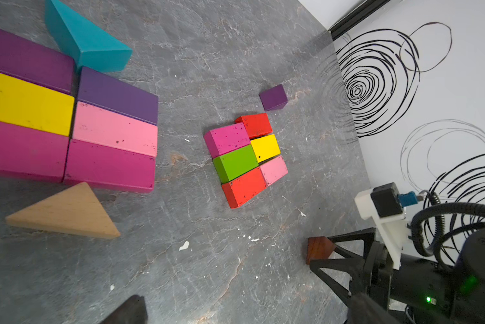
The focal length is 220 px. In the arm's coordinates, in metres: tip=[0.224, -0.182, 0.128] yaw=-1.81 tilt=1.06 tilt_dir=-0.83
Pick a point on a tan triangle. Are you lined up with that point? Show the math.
Tan triangle: pixel (72, 212)
Where the gripper would land, going straight down: (141, 285)
Error right in the image: about -0.058 m
Error up in the image: about 0.044 m
Image right, in the arm's axes = (cos(yaw), sin(yaw)) = (cos(-1.81), sin(-1.81)) = (-0.237, -0.972)
Image up, in the arm's axes = (-sin(yaw), cos(yaw)) = (0.972, -0.237)
Move = error right * image right + error up * image up = -0.058 * (-0.237, -0.972) + 0.044 * (0.972, -0.237) = (0.057, 0.046) m
Target = tip + move = (0.224, -0.182) + (0.057, 0.046) = (0.281, -0.136) m
Distance to move = sqrt(0.057^2 + 0.046^2) = 0.073 m
Lined up (within 0.02 m)? 0.073 >= 0.02, so no
